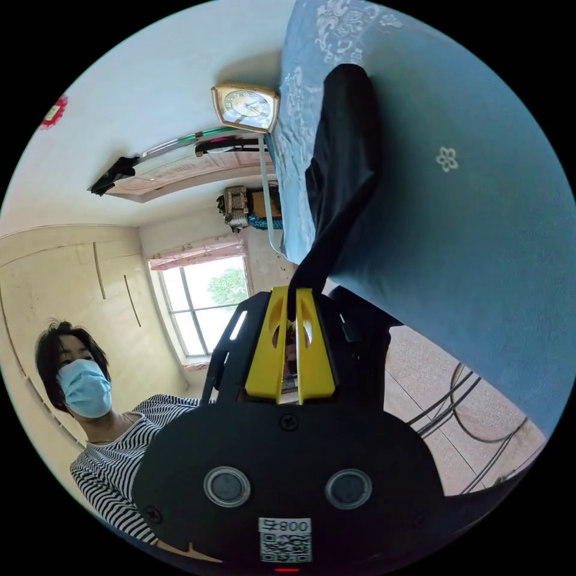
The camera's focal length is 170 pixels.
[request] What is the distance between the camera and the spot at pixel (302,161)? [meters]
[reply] Roughly 0.541 meters
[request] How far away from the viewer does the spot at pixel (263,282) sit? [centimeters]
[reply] Roughly 375.6 centimeters
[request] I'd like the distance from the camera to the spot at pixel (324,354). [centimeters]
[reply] Roughly 7.3 centimeters
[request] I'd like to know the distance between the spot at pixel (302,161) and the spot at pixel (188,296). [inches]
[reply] Roughly 160.6 inches
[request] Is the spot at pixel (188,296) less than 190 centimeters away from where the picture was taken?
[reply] No
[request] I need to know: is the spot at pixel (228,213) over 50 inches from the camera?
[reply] Yes
